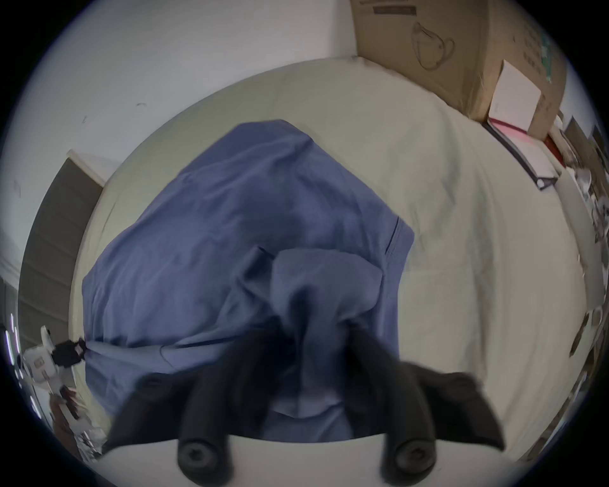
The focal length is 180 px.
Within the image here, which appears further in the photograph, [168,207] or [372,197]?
[168,207]

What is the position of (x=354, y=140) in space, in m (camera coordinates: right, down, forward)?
(0.057, -0.118, 0.179)

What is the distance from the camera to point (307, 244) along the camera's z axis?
14.2 centimetres

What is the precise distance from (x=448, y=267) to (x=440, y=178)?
0.092m

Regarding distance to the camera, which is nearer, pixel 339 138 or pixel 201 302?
pixel 201 302

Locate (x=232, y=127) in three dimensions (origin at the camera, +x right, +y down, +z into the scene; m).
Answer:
(-0.128, -0.206, 0.258)

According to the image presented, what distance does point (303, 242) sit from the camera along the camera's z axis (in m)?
0.144

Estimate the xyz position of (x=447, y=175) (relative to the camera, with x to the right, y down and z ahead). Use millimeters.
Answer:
(147, -70, 138)

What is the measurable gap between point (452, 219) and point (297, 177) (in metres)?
0.147

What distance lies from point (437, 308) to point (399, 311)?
3.0cm

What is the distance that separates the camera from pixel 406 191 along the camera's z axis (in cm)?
14.0

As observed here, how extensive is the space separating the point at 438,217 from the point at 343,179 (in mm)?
90

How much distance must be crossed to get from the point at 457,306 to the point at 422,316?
0.031 m

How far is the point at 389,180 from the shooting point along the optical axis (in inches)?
5.81

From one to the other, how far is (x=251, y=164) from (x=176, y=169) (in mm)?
182

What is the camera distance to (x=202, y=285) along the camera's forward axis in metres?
0.158

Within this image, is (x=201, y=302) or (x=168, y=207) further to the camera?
(x=168, y=207)

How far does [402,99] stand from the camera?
0.216m

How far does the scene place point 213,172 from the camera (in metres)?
0.181

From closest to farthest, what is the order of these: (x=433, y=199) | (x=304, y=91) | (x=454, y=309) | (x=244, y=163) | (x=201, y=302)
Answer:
(x=454, y=309) < (x=433, y=199) < (x=201, y=302) < (x=244, y=163) < (x=304, y=91)

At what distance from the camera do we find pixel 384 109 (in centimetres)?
20.3

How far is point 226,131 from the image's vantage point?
25.6cm

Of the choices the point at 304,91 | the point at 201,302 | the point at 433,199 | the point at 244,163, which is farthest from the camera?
the point at 304,91
